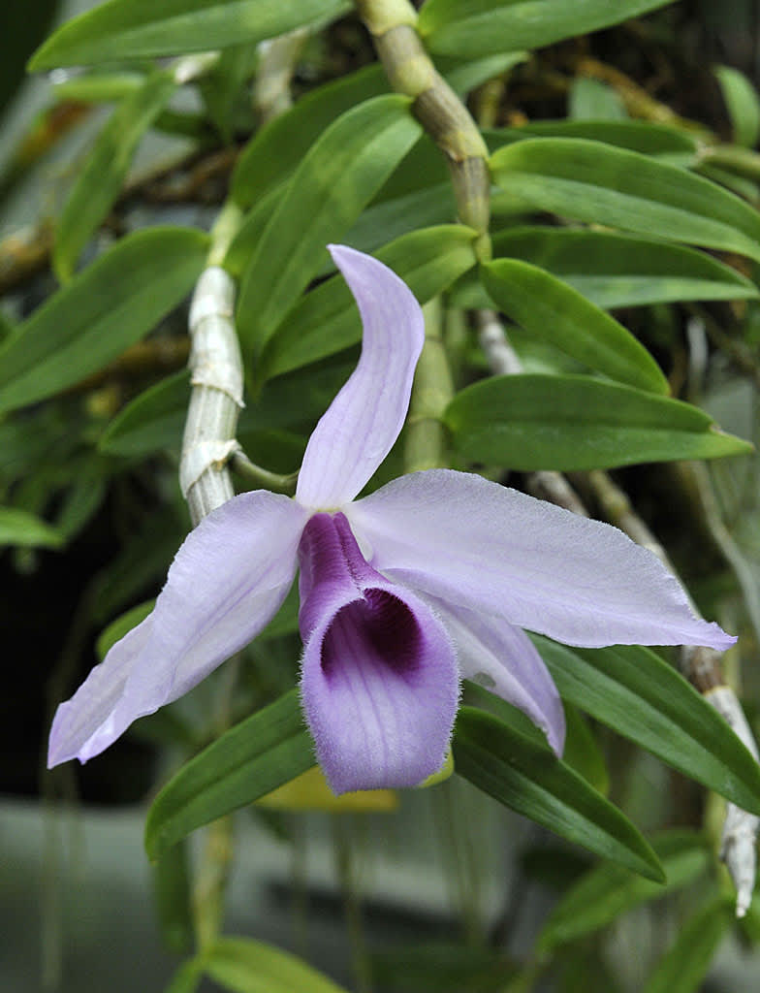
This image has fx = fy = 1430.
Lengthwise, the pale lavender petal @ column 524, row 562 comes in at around 5.0 cm.
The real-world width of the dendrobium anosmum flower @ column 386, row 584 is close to 7.6 cm.
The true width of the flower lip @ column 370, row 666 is 1.9 cm.
